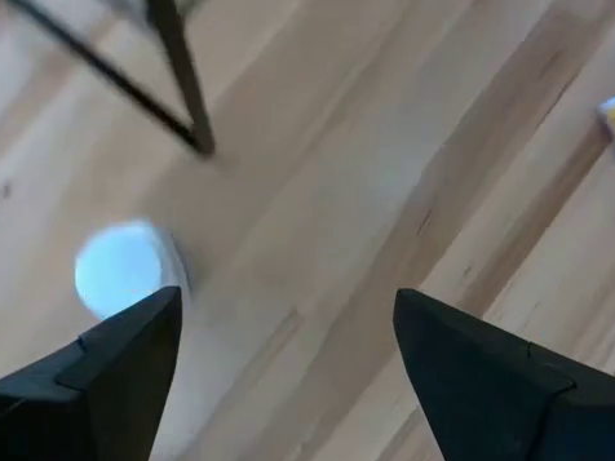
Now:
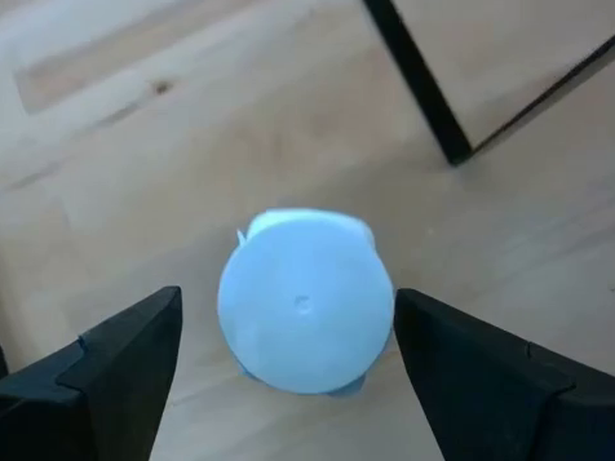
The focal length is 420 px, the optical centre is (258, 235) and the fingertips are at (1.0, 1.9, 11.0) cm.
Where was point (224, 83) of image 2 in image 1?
[51, 166]
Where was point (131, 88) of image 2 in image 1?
out of view
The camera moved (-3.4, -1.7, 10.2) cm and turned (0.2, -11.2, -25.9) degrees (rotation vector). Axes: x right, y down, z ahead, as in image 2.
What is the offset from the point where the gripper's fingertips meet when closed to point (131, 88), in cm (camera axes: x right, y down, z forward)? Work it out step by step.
Match in image 1: out of view, so can't triangulate
Estimated depth ≈ 19.7 cm
Right of the camera = (x - centre x) × depth / focal length = (131 - 258) × 19.7 / 420 = -6.0 cm
Down from the camera = (y - centre y) × depth / focal length = (88 - 235) × 19.7 / 420 = -6.9 cm
Offset = (right, down, depth) - fingertips = (-6.0, -6.9, 19.7) - (1.0, 1.9, 11.0) = (-7.0, -8.8, 8.7) cm
Would the fingertips close on that exact spot? no
